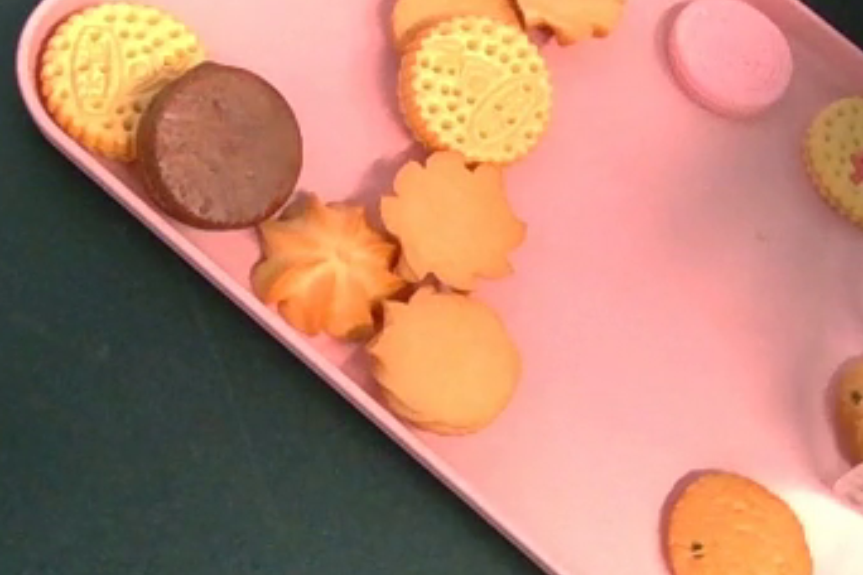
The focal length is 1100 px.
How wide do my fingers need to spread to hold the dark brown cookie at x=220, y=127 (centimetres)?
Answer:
approximately 4.4cm
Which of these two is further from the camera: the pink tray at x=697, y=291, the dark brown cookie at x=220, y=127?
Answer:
the pink tray
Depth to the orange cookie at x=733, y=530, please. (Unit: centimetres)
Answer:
approximately 29.9cm
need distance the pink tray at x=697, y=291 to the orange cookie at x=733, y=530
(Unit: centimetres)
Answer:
approximately 7.3cm
